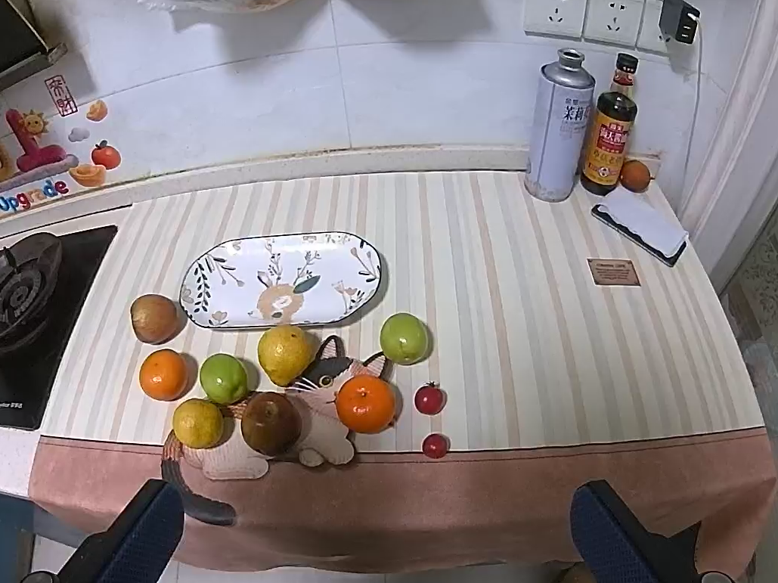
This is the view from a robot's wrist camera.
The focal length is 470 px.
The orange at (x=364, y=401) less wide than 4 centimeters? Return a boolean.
false
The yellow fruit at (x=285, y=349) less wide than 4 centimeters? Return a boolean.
false
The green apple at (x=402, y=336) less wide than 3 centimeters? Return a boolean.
false
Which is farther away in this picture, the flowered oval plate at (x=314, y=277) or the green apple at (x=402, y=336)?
flowered oval plate
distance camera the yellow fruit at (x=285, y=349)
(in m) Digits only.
0.51
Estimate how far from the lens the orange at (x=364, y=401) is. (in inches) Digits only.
19
